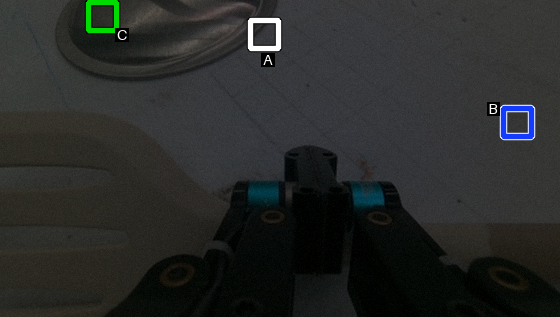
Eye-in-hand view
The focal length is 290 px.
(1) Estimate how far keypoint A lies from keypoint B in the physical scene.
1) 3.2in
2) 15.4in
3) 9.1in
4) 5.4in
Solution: 4
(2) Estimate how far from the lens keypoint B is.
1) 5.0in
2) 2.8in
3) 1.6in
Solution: 1
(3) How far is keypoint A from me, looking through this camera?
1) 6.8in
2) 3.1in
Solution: 1
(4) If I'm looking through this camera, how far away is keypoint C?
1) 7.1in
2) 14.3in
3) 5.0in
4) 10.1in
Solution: 1
